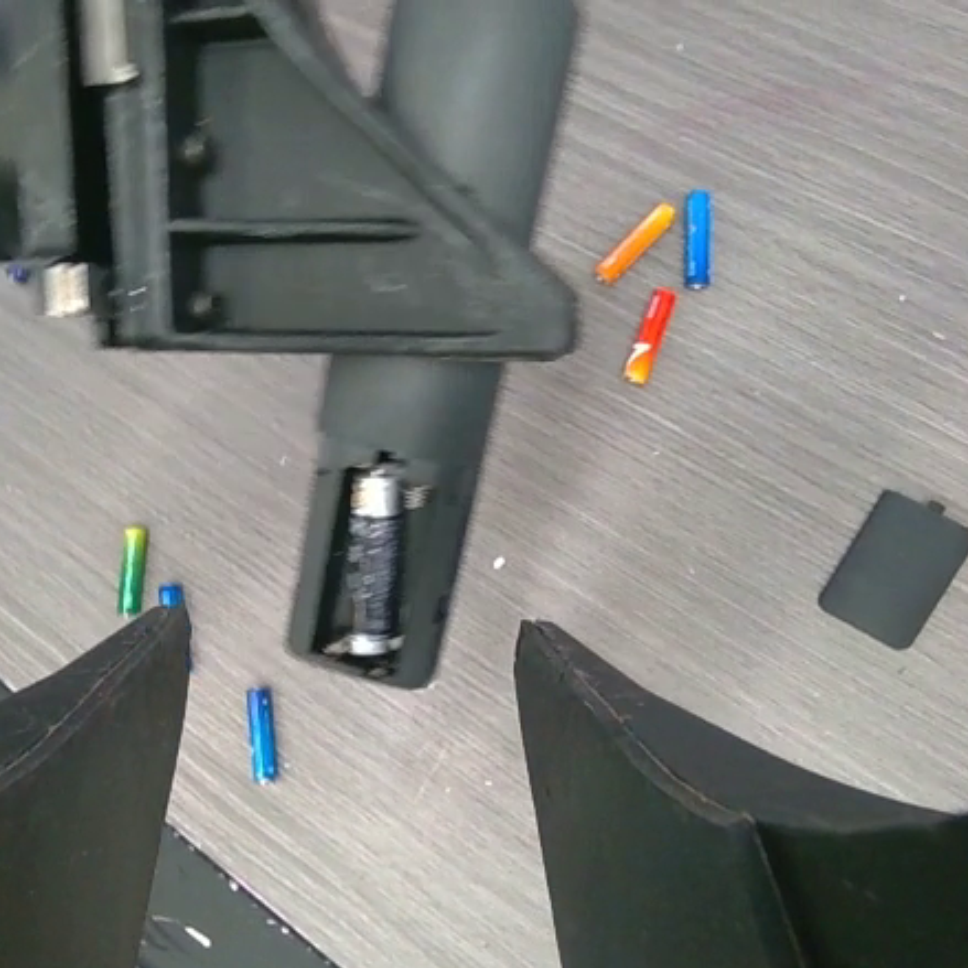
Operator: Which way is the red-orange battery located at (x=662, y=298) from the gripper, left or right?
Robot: Right.
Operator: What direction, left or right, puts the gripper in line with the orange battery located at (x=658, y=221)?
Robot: Right.
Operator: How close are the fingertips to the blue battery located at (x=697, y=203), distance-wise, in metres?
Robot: 0.315 metres.
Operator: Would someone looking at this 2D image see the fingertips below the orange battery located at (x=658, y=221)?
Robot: Yes.
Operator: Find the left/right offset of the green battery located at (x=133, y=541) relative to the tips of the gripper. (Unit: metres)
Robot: 0.111 metres left.
